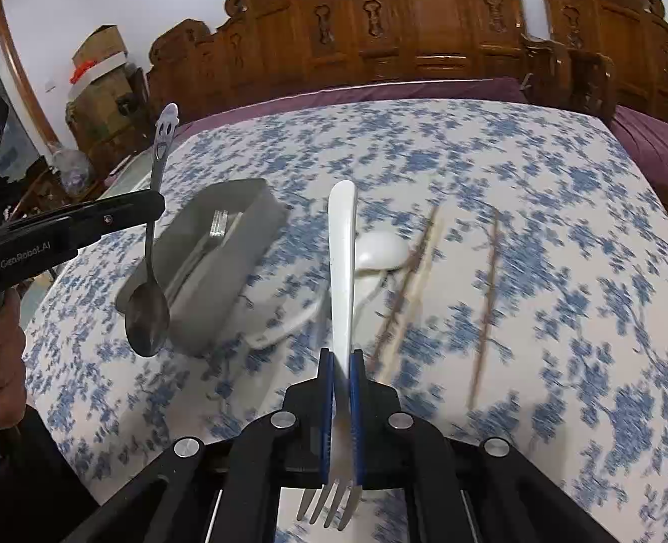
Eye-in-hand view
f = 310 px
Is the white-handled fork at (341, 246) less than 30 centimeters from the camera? Yes
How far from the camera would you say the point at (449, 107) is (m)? 0.502 meters
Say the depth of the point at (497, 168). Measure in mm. 342 millimeters
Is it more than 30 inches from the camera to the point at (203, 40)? Yes
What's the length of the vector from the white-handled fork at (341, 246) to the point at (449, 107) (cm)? 52.7 centimeters
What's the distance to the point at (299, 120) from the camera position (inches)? 24.4 inches
